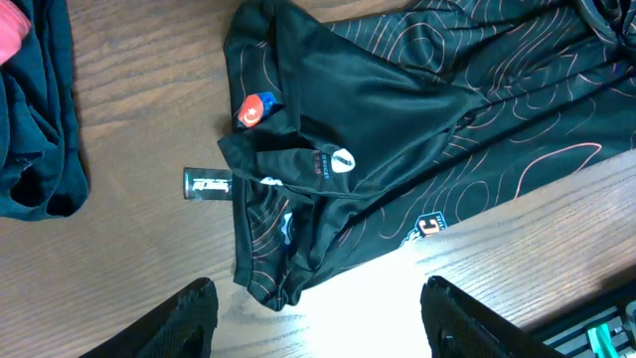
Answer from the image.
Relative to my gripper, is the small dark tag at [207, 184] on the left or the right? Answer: Left
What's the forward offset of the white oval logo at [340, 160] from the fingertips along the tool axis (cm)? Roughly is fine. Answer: Approx. 18 cm
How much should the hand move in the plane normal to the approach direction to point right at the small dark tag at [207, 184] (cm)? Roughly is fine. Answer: Left 11 cm and down 7 cm
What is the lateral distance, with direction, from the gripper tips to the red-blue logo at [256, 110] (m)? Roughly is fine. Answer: Left 0.06 m
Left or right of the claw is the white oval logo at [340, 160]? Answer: Right
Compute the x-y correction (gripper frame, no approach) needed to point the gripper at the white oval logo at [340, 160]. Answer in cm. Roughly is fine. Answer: Right 2 cm and down 3 cm
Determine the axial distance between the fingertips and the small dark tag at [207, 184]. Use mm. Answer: Approx. 208 mm
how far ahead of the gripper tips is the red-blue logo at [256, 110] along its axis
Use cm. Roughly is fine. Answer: Approx. 21 cm
